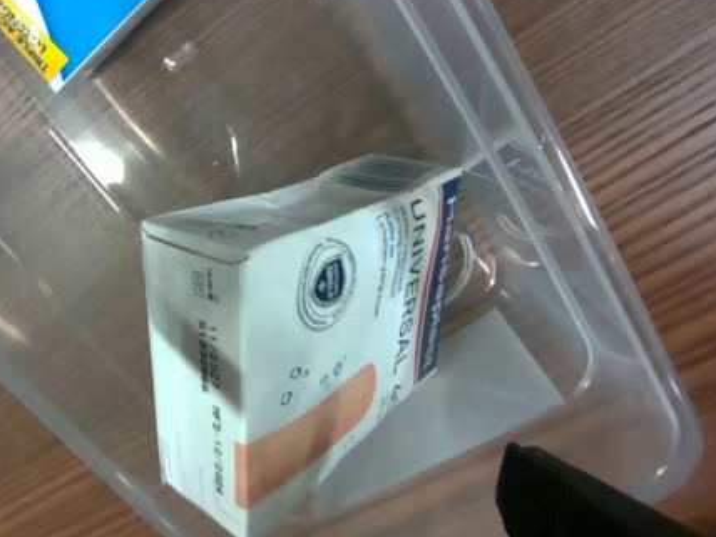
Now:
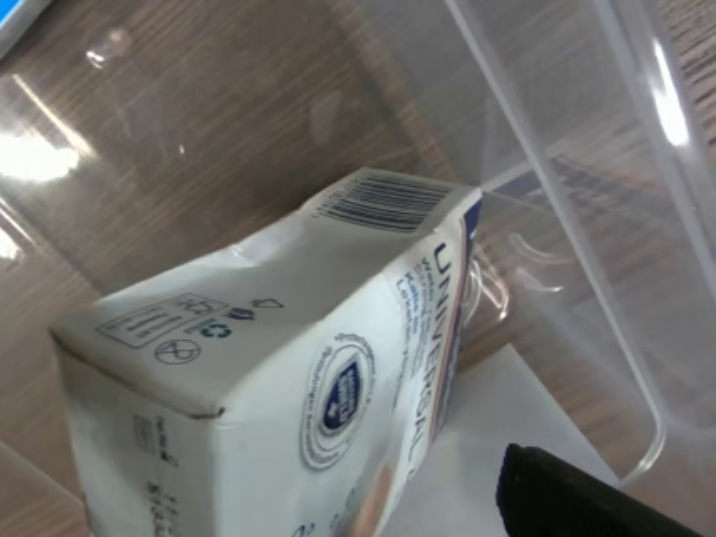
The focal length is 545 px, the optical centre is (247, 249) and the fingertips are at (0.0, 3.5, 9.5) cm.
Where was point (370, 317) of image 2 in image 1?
[353, 233]
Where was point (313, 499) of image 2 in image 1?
[307, 349]
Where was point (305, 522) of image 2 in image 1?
[300, 365]
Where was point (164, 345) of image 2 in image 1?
[214, 231]
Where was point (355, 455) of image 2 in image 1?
[342, 335]
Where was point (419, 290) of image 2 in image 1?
[395, 226]
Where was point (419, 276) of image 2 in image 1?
[395, 217]
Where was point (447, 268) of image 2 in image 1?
[422, 218]
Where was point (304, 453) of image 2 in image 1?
[301, 310]
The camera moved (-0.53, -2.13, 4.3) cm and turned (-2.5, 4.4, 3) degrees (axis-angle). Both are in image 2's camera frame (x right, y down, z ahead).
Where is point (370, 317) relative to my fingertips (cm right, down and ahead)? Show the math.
Match in image 1: (353, 233)
Lens distortion: small
Corrected for the turn = (353, 233) rotated by (2.5, -4.4, -3) degrees = (309, 205)
Parallax in y = 205 - 317 = -112 px
Pixels from centre = 205 - 249 = -44 px
Depth = (focal length × move down - pixels from centre × move ahead) / parallax = (545 × (-2.13) - (-44) × 4.3) / (-112) = (-1160.85 - (-189.2)) / (-112) = -971.65 / (-112) = 8.7 cm
Right of the camera = (x - centre x) × depth / focal length = (370 - 247) × 8.7 / 545 = 2.0 cm
Down from the camera = (y - centre y) × depth / focal length = (317 - 249) × 8.7 / 545 = 1.1 cm
From the fingertips = (right, down, depth) - fingertips = (2.0, 1.1, 8.7) - (0.0, 3.5, 9.5) = (2.0, -2.4, -0.8) cm
Is that point where the fingertips would close? no
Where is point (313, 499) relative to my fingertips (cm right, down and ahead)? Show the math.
Match in image 1: (307, 349)
Lens distortion: small
Corrected for the turn = (307, 349) rotated by (2.5, -4.4, -3) degrees = (269, 322)
Parallax in y = 322 - 499 = -177 px
Pixels from centre = 322 - 249 = 73 px
Depth = (focal length × move down - pixels from centre × move ahead) / parallax = (545 × (-2.13) - 73 × 4.3) / (-177) = (-1160.85 - 313.9) / (-177) = -1474.75 / (-177) = 8.3 cm
Right of the camera = (x - centre x) × depth / focal length = (313 - 247) × 8.3 / 545 = 1.0 cm
Down from the camera = (y - centre y) × depth / focal length = (499 - 249) × 8.3 / 545 = 3.8 cm
From the fingertips = (right, down, depth) - fingertips = (1.0, 3.8, 8.3) - (0.0, 3.5, 9.5) = (1.0, 0.3, -1.2) cm
Is that point where the fingertips would close? yes
